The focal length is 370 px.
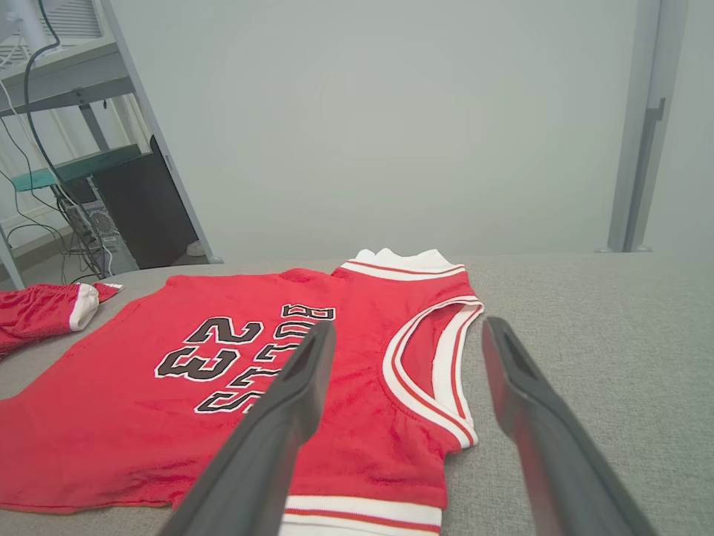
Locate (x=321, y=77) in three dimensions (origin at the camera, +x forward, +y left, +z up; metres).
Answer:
(0.708, 0.062, 0.346)

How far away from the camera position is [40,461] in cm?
28.0

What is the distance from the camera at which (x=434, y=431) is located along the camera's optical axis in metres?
0.208

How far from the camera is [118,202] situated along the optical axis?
1384mm

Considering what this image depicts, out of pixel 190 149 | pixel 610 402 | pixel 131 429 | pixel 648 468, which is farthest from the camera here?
pixel 190 149

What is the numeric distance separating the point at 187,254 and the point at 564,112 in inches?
64.63

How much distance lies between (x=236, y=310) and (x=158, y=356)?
8.3cm

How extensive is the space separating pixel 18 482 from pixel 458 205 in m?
0.695

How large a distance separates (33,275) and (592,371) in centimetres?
225.7

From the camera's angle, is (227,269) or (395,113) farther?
(395,113)

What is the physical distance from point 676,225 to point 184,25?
38.67 inches

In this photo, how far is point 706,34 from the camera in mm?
482

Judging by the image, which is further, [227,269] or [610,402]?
[227,269]

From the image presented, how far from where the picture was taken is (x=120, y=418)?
297 millimetres

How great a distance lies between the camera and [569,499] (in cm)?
5.4

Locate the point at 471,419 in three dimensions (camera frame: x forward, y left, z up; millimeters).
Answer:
(221, -72, -97)

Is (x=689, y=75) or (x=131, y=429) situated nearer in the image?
(x=131, y=429)

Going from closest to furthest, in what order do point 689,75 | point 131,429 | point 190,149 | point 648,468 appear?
point 648,468, point 131,429, point 689,75, point 190,149

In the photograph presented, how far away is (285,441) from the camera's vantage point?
73mm

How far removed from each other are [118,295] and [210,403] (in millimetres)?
348

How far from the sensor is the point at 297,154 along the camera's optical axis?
2.607 ft

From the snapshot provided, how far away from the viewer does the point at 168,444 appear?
0.847 ft

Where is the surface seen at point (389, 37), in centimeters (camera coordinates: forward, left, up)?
(64.0, -5.5, 38.5)
